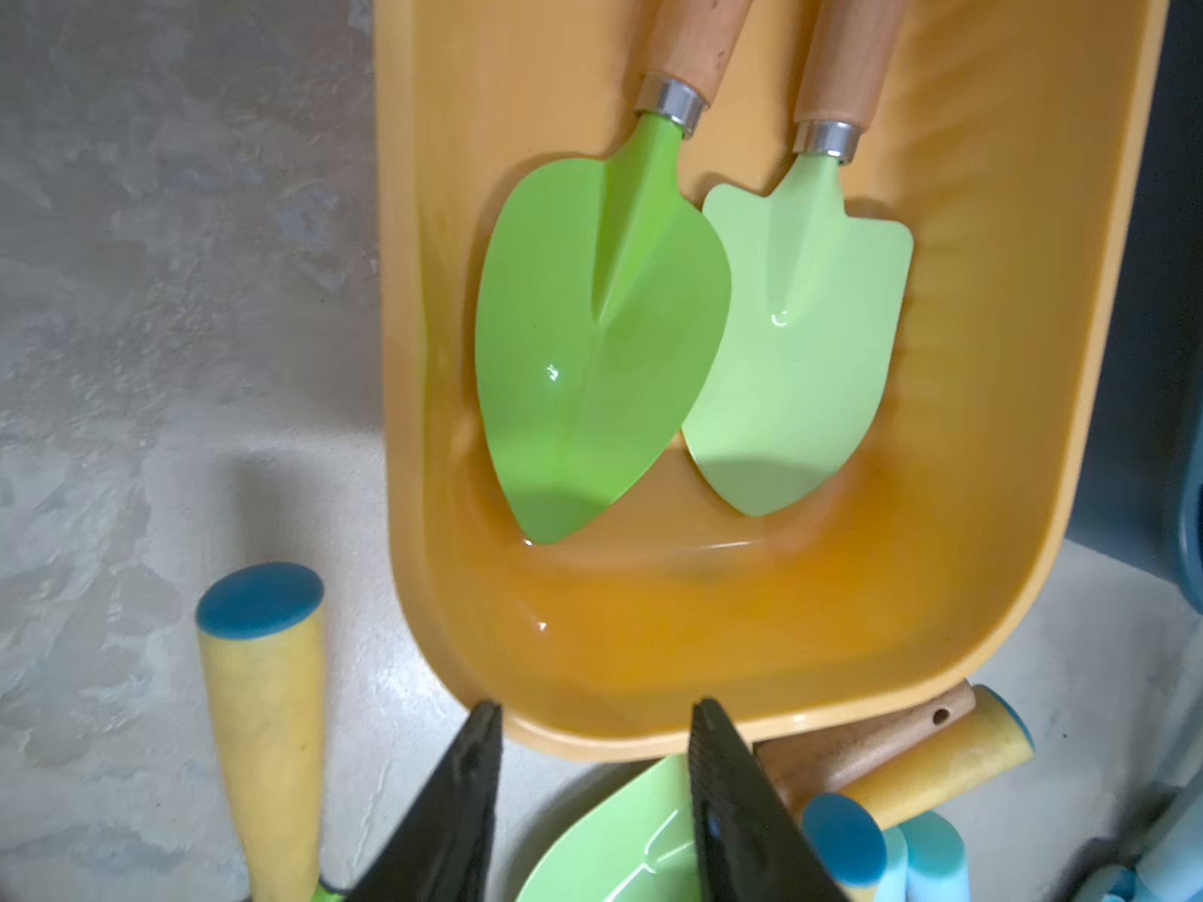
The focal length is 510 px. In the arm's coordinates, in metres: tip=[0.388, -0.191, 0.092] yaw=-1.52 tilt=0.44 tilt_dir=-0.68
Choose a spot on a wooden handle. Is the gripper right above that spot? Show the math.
Wooden handle: pixel (854, 32)
Going straight down, the gripper lands at: (557, 602)
Error right in the image ≈ 0.081 m
Error up in the image ≈ 0.145 m
Image right, in the arm's axes = (cos(yaw), sin(yaw)) = (cos(-1.52), sin(-1.52)) = (0.051, -0.999)
Image up, in the arm's axes = (-sin(yaw), cos(yaw)) = (0.999, 0.051)
Move = error right * image right + error up * image up = 0.081 * (0.051, -0.999) + 0.145 * (0.999, 0.051) = (0.149, -0.074) m
Target = tip + move = (0.388, -0.191) + (0.149, -0.074) = (0.537, -0.265) m
Length of the move = sqrt(0.149^2 + (-0.074)^2) = 0.166 m
Lined up (within 0.02 m)? 0.166 >= 0.02, so no
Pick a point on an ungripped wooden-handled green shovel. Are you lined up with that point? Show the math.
Ungripped wooden-handled green shovel: pixel (604, 273)
Going straight down, the gripper lands at: (557, 602)
Error right in the image ≈ 0.013 m
Error up in the image ≈ 0.085 m
Image right, in the arm's axes = (cos(yaw), sin(yaw)) = (cos(-1.52), sin(-1.52)) = (0.051, -0.999)
Image up, in the arm's axes = (-sin(yaw), cos(yaw)) = (0.999, 0.051)
Move = error right * image right + error up * image up = 0.013 * (0.051, -0.999) + 0.085 * (0.999, 0.051) = (0.086, -0.009) m
Target = tip + move = (0.388, -0.191) + (0.086, -0.009) = (0.474, -0.200) m
Length of the move = sqrt(0.086^2 + (-0.009)^2) = 0.086 m
Lined up (within 0.02 m)? 0.086 >= 0.02, so no
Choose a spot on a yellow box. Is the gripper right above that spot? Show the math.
Yellow box: pixel (824, 612)
Going straight down, the gripper lands at: (557, 602)
Error right in the image ≈ 0.077 m
Error up in the image ≈ -0.006 m
Image right, in the arm's axes = (cos(yaw), sin(yaw)) = (cos(-1.52), sin(-1.52)) = (0.051, -0.999)
Image up, in the arm's axes = (-sin(yaw), cos(yaw)) = (0.999, 0.051)
Move = error right * image right + error up * image up = 0.077 * (0.051, -0.999) + (-0.006) * (0.999, 0.051) = (-0.002, -0.077) m
Target = tip + move = (0.388, -0.191) + (-0.002, -0.077) = (0.386, -0.268) m
Length of the move = sqrt((-0.002)^2 + (-0.077)^2) = 0.077 m
Lined up (within 0.02 m)? 0.077 >= 0.02, so no
